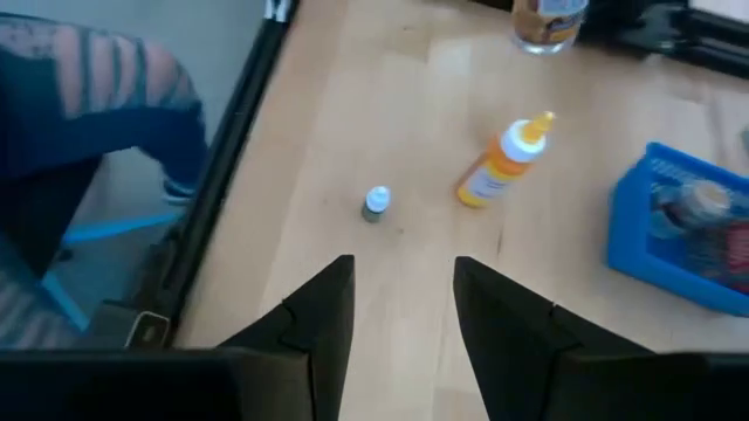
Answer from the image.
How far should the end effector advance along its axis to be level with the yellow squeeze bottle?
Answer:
roughly 17.3 cm
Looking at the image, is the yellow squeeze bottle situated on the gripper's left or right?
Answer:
right
